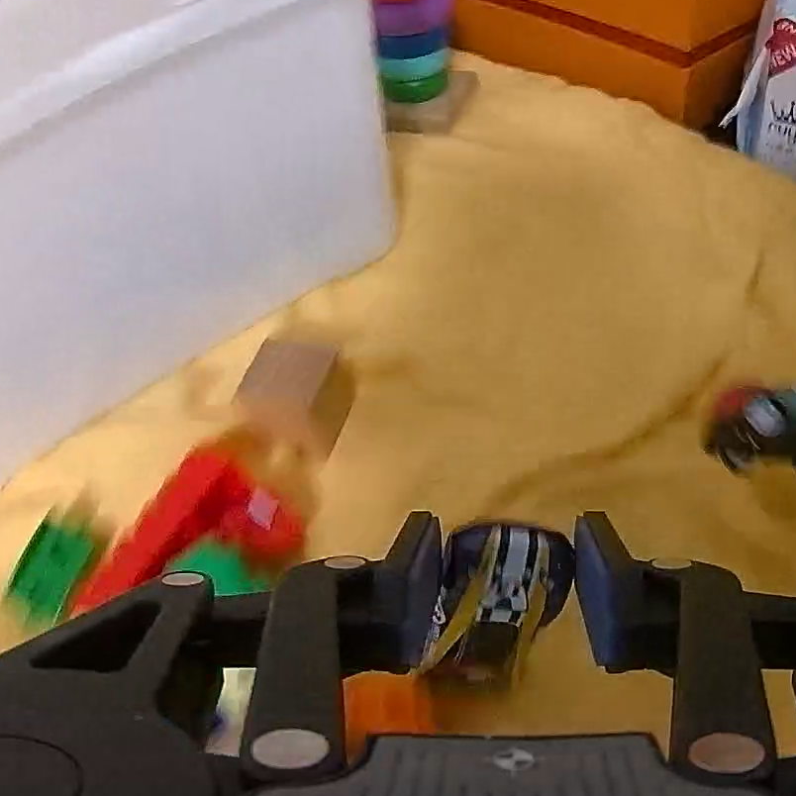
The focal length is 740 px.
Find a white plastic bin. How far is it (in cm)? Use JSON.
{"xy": [141, 149], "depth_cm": 21.4}
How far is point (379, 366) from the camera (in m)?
0.279
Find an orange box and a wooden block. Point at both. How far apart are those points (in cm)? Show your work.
Orange box: pixel (642, 2), depth: about 34.3 cm
Wooden block: pixel (295, 395), depth: about 24.0 cm
Gap in the image plane: about 24.1 cm
Depth gap = 34.3 - 24.0 = 10.3 cm
Total distance = sqrt(gap in the image plane^2 + depth gap^2) = sqrt(24.1^2 + 10.3^2) = 26.2 cm
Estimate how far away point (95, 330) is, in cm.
24.3
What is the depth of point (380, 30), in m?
0.358
